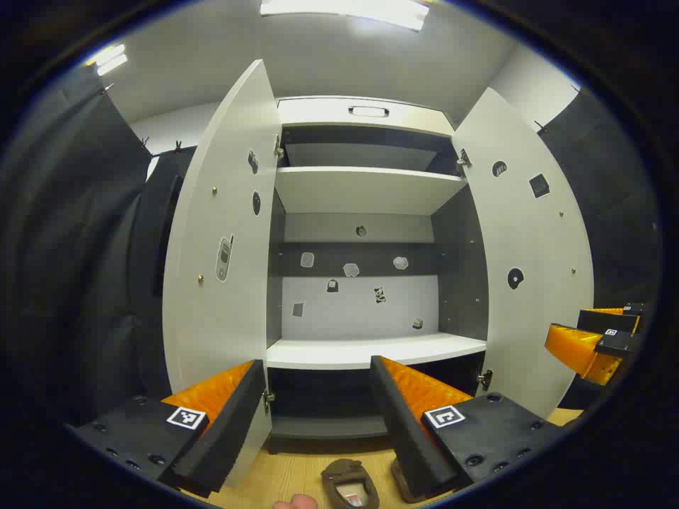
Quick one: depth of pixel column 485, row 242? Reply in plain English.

The distance from the camera to pixel column 485, row 242 comes out to 43.2 cm.

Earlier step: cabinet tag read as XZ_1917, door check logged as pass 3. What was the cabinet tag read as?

The cabinet tag was read as XZ_1917.

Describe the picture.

A fisheye view shows an open white and dark grey cabinet with stickers or cutout pictures on its doors and back, black and orange gripper fingers in front, and black cloth at the sides.

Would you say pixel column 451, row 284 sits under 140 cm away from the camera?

Yes.

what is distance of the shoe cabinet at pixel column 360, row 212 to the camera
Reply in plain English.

In camera coordinates, the shoe cabinet at pixel column 360, row 212 has a depth of 74.5 cm.

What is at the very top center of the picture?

It is a bright ceiling light.

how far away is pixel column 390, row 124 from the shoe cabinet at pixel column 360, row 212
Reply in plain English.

The estimated distance from pixel column 390, row 124 to the shoe cabinet at pixel column 360, row 212 is 34.4 cm.

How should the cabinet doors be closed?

Swing each one gently inward on its hinges, keeping the gripper clear of the edges.

